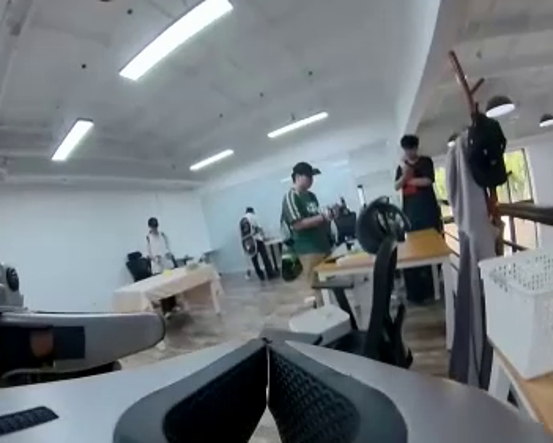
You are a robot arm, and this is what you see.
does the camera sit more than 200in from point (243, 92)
no
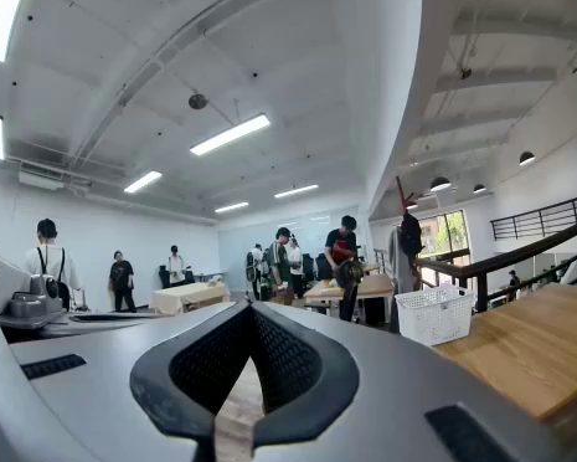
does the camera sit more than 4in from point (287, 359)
no
